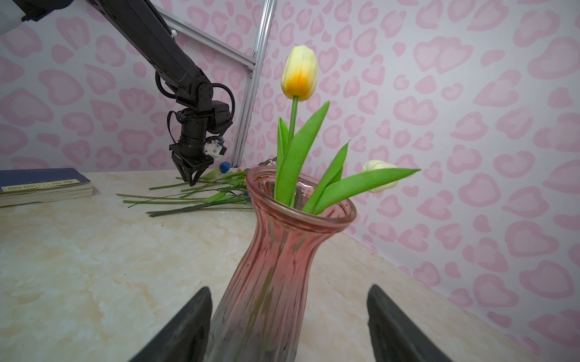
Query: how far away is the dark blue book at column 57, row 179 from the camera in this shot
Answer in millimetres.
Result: It's 406 millimetres away.
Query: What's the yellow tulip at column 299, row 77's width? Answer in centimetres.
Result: I'd put it at 3.0 centimetres.
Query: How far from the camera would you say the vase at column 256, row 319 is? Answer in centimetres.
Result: Estimated at 17.8 centimetres.
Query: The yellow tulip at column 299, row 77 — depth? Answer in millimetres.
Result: Approximately 183 millimetres.
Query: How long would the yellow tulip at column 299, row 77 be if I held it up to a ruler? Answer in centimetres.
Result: Estimated 4.4 centimetres.
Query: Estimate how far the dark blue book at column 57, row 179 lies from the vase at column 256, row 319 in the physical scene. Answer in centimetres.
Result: I get 50.7 centimetres.
